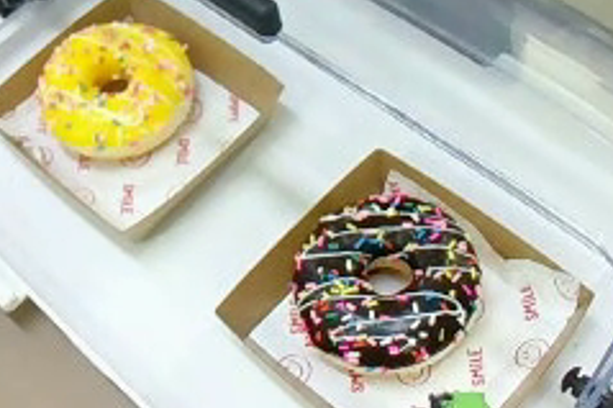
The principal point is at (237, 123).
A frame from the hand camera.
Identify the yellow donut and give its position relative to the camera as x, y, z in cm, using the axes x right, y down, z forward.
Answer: [-7.2, -2.6, 55.9]
